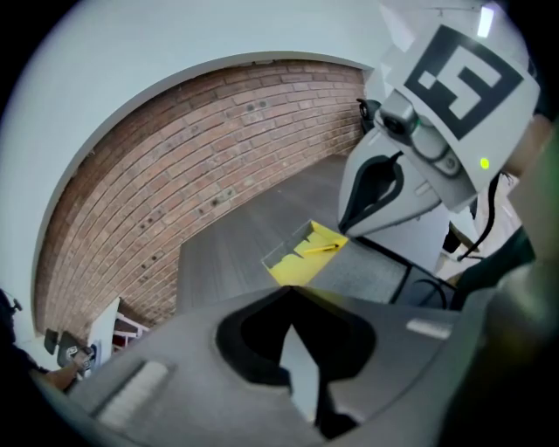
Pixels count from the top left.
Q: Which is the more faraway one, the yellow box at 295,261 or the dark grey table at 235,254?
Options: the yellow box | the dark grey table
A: the dark grey table
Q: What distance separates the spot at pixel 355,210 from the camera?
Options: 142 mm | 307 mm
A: 142 mm
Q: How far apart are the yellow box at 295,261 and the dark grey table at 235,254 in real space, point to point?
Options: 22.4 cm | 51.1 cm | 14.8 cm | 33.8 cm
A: 22.4 cm
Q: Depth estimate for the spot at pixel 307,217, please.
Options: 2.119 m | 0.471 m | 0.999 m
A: 0.471 m
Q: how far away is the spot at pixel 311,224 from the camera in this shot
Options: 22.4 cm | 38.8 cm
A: 38.8 cm
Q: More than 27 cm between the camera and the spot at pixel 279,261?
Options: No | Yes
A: Yes
